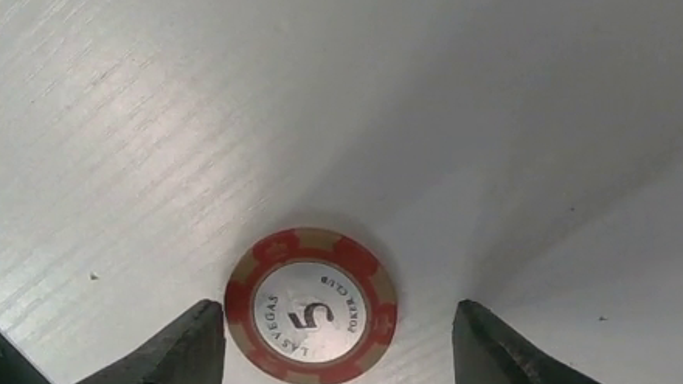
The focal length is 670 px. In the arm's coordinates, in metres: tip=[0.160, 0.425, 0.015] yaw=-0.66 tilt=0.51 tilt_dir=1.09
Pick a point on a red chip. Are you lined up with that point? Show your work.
Red chip: pixel (309, 289)
Spot straight below the gripper: (340, 301)
Gap right in the image ≈ -0.007 m
Gap up in the image ≈ 0.002 m
Image right, in the arm's axes = (cos(yaw), sin(yaw)) = (cos(-0.66), sin(-0.66)) = (0.790, -0.613)
Image up, in the arm's axes = (-sin(yaw), cos(yaw)) = (0.613, 0.790)
Move = gap right · image right + gap up · image up = -0.007 · (0.790, -0.613) + 0.002 · (0.613, 0.790) = (-0.004, 0.006) m
New position = tip + move = (0.160, 0.425) + (-0.004, 0.006) = (0.156, 0.431) m
Distance to move = √((-0.004)² + 0.006²) = 0.007 m
Lined up (within 0.02 m)? 0.007 < 0.02, so yes
